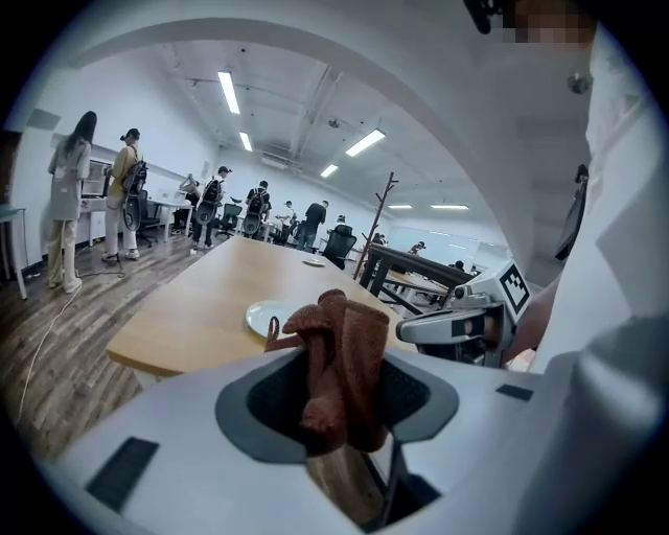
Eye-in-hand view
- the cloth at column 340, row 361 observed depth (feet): 0.3
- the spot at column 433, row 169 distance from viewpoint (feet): 11.0
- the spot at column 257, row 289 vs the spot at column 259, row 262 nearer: spot at column 257, row 289
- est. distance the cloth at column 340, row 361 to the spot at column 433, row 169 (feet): 16.1
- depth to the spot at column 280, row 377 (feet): 0.2
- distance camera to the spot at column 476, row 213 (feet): 12.2
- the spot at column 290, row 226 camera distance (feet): 15.0
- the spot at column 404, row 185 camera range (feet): 16.0
